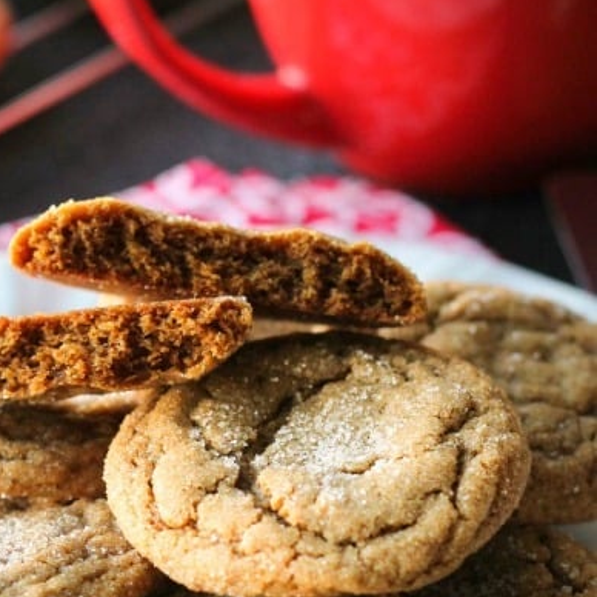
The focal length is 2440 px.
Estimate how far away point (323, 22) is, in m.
0.55
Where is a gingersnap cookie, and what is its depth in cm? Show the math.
Location: (319, 470)
Endpoints: (106, 491), (525, 448)
Apparent size = sqrt((525 - 106)^2 + (491 - 448)^2) = 421 px
Physical size: about 6.9 cm
Distance = focal length * physical size / apparent size = 2440 * 6.9 / 421 = 40.0 cm
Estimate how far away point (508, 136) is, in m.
0.55
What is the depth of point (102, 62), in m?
0.65
